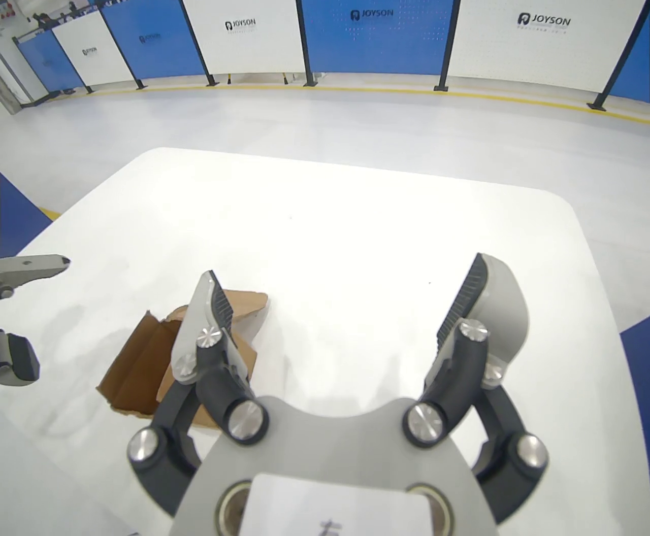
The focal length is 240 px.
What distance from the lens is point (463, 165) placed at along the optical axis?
1703 mm

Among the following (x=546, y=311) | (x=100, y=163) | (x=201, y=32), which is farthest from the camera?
(x=201, y=32)

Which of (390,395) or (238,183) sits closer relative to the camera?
(390,395)

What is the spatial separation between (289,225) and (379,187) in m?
0.193

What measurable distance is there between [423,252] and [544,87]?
3116 millimetres

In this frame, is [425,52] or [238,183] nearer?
[238,183]

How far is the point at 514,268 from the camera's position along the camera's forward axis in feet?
1.120

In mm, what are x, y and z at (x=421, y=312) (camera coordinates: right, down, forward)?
(114, 68, 310)

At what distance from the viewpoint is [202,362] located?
77mm

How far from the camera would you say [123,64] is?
350.6 centimetres

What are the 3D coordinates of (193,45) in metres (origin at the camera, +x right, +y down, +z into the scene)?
(-1.922, -2.942, 3.097)

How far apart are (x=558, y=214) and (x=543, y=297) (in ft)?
0.623

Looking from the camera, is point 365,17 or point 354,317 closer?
point 354,317

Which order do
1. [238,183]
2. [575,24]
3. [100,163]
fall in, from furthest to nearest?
[100,163] → [575,24] → [238,183]

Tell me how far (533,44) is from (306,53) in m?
2.279

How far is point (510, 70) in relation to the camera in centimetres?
219.0

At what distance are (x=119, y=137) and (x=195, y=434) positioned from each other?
3571 mm

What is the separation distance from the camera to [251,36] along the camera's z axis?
9.206ft

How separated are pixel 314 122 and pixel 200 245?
232.8 cm

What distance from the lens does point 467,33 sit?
2106 mm

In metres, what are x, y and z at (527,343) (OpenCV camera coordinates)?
(0.226, 0.098, 0.276)

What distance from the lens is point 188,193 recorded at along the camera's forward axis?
0.505 m

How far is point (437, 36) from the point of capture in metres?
2.249
